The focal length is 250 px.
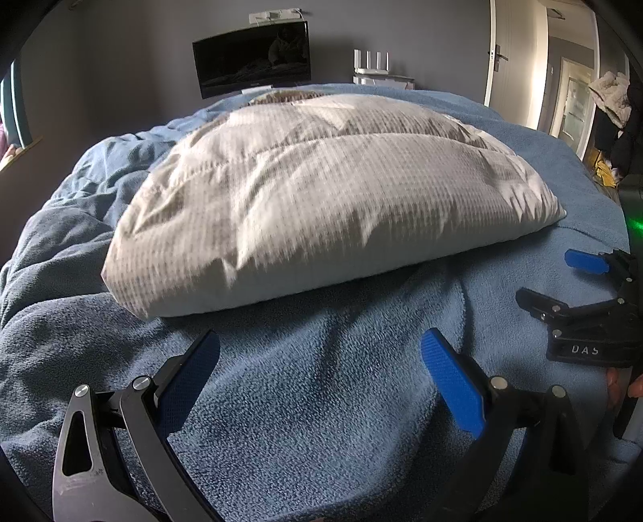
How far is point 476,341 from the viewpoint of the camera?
0.149 metres

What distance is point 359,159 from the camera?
17.5 centimetres

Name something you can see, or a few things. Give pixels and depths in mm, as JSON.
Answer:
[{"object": "blue fleece blanket", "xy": [321, 401], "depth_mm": 132}]

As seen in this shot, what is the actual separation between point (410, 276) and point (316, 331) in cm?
9.1

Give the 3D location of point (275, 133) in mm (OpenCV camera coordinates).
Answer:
(-42, -120, 206)

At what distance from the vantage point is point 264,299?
0.563ft

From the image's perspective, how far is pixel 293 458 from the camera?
0.350 ft

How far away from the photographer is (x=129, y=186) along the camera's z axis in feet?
1.040

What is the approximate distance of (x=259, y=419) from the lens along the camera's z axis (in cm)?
12.4

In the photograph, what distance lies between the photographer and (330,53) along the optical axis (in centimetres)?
116.7

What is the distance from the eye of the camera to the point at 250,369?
147 mm

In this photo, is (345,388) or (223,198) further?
(223,198)

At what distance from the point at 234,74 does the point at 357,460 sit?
1.673 m

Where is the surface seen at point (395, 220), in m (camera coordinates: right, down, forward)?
(0.050, -0.028, 0.158)

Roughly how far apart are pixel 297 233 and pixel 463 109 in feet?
2.266

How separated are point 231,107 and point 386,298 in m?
0.648

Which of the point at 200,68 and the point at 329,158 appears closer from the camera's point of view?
the point at 329,158

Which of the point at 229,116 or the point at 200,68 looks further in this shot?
the point at 200,68
